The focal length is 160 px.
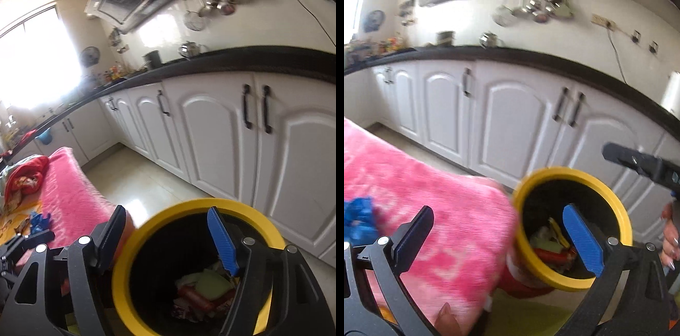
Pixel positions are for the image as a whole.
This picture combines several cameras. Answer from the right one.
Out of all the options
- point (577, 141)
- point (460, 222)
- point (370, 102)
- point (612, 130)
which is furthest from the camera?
point (370, 102)

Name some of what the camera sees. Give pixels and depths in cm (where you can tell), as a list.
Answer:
- counter [522, 55]: 44.2 cm
- bin [538, 207]: 40.3 cm
- blanket [424, 201]

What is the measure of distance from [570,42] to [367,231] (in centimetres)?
119.5

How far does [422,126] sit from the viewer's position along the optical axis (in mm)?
874

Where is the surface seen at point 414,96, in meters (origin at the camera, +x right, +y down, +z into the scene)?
(-0.576, -0.433, 0.757)

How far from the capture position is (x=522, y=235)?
0.740ft

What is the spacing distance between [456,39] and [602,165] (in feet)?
4.58

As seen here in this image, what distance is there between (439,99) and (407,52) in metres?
0.47

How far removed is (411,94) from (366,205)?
915mm

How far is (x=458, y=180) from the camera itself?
0.23 meters

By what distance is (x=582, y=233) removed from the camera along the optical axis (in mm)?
84

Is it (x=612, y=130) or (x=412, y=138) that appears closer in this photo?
(x=612, y=130)

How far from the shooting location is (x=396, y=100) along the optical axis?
849 millimetres

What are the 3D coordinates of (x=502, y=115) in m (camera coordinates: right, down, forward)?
(-0.038, -0.214, 0.627)

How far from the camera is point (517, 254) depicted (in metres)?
0.21

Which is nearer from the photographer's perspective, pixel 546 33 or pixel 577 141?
pixel 577 141

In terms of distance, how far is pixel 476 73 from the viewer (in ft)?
1.82

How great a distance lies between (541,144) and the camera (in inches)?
24.77
